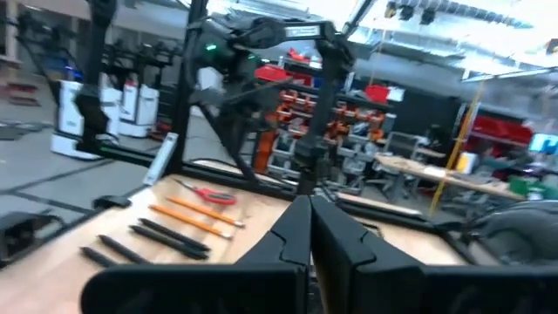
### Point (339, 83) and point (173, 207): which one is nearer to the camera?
point (173, 207)

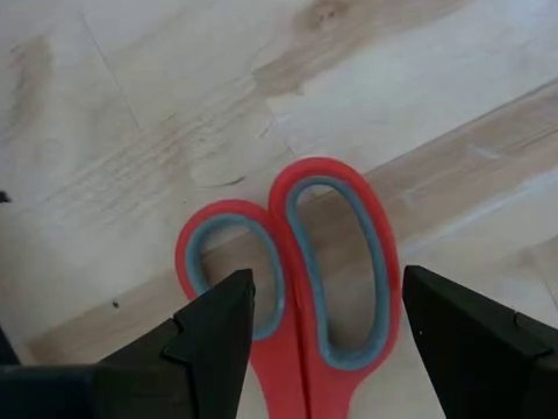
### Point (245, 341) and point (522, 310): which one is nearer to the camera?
point (245, 341)

